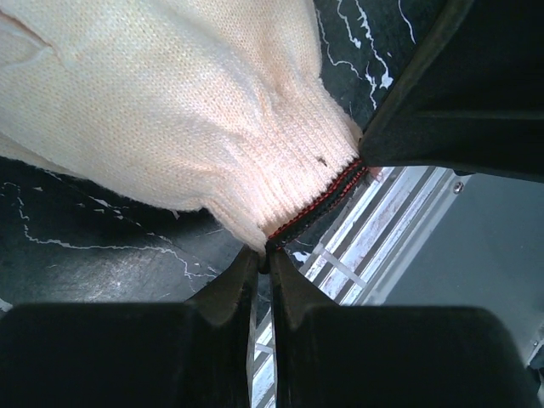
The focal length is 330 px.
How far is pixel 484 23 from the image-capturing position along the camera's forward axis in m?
0.083

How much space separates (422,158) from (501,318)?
41.0 centimetres

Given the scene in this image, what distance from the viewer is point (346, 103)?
182mm

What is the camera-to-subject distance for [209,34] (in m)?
0.109

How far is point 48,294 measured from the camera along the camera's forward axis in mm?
135

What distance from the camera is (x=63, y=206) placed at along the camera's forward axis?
128mm

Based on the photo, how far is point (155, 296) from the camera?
0.528 ft

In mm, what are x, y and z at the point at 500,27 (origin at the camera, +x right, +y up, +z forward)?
(58, 45, 82)

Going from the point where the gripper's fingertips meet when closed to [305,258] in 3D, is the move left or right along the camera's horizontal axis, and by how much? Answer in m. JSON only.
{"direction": "right", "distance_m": 0.025}

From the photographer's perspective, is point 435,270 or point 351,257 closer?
point 351,257

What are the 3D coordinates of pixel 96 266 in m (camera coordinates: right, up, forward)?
(-0.072, -0.025, 0.142)

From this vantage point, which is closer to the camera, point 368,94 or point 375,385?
point 375,385

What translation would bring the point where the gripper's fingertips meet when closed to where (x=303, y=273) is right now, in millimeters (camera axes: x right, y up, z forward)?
(25, -23, 60)

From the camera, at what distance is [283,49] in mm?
124

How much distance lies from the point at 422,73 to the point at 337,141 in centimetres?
4.1

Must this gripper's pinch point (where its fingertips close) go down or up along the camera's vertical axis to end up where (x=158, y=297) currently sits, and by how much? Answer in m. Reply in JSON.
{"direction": "down", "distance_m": 0.025}

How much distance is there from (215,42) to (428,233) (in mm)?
227

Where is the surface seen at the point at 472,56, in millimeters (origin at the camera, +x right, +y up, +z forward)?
(57, 41, 90)

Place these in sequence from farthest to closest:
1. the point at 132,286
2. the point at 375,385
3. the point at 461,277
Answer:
the point at 461,277 > the point at 132,286 > the point at 375,385

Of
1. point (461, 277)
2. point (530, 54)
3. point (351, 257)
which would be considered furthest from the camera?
point (461, 277)

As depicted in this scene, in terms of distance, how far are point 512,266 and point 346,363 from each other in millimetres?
448

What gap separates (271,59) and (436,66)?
0.186 ft

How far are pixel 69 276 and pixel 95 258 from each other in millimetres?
12

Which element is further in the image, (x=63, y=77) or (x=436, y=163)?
(x=436, y=163)

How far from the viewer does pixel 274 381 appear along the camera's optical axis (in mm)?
227

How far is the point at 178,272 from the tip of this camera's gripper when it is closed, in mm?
46

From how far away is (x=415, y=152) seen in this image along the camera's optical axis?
12.6 centimetres
